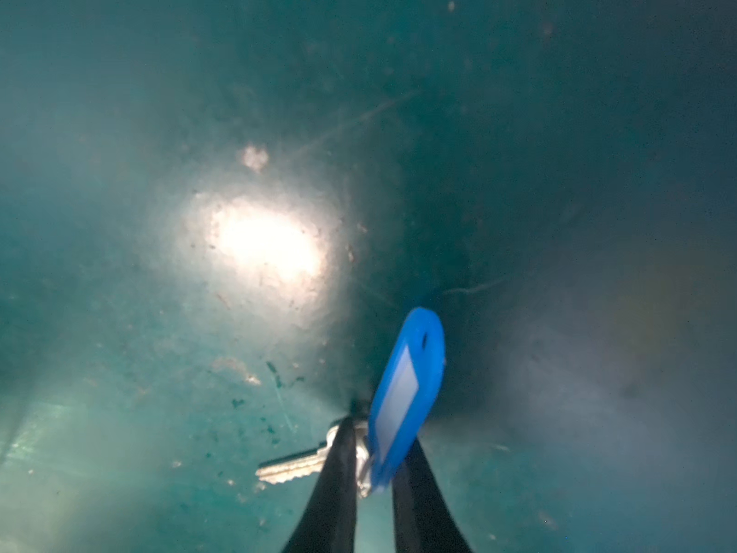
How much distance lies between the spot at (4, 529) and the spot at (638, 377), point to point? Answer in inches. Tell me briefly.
Around 10.8 in, point to point.

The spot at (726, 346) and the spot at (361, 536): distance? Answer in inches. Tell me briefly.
Straight line: 5.0 in.

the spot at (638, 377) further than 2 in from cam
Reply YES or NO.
YES.

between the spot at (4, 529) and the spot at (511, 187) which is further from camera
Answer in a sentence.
The spot at (4, 529) is further.

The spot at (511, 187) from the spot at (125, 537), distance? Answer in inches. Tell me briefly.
Roughly 8.2 in.

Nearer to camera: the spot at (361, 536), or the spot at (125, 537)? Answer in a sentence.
The spot at (361, 536) is nearer.

